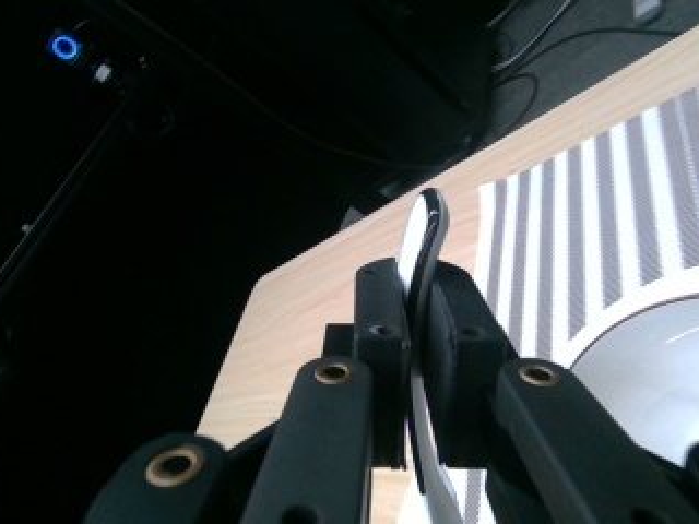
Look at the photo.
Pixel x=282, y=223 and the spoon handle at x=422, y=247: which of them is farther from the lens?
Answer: pixel x=282, y=223
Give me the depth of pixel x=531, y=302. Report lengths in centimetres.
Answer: 32.5
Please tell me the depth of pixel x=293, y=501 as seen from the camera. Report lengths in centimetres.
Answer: 4.9
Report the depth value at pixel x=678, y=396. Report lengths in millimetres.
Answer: 177
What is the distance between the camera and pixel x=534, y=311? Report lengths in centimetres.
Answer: 32.0
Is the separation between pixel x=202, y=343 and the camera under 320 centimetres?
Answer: yes
